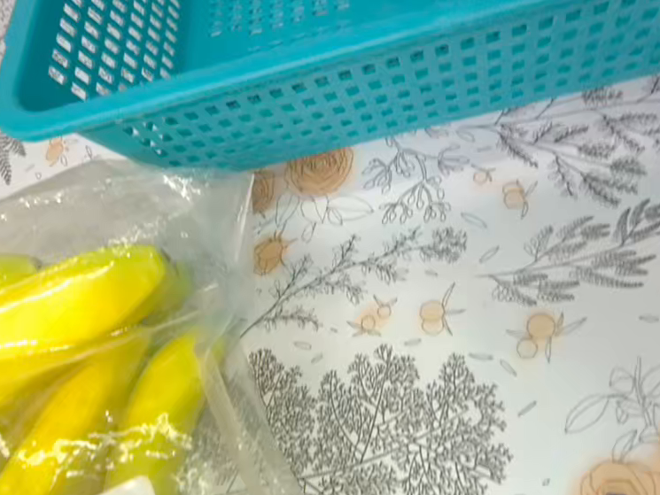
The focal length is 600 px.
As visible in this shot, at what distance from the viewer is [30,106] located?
0.888 feet

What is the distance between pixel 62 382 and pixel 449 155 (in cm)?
20.7

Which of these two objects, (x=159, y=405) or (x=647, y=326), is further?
(x=159, y=405)

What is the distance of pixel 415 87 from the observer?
272mm

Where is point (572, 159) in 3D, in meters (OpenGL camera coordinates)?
(0.119, 0.041, -0.288)

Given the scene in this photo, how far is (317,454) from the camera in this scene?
267 millimetres

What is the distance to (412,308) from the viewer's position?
28.2 cm

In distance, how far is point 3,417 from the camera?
0.784 ft

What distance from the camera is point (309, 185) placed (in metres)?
0.33

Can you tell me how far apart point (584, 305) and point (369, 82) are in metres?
0.13

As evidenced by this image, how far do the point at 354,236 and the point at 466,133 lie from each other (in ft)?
0.26

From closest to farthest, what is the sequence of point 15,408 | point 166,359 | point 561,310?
point 15,408
point 561,310
point 166,359

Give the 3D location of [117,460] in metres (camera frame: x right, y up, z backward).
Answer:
(-0.087, -0.080, -0.253)

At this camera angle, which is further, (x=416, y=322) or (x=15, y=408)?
(x=416, y=322)

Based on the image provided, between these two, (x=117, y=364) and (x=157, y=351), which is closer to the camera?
(x=117, y=364)

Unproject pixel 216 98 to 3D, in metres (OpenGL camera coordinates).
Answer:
(-0.050, 0.062, -0.258)

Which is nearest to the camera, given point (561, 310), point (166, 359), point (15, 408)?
point (15, 408)

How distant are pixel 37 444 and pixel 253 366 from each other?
96mm

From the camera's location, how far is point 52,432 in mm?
241

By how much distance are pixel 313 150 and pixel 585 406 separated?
0.576 ft

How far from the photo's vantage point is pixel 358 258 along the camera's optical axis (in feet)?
0.99

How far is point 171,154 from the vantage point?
31.0cm

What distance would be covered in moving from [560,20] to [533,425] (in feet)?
0.50
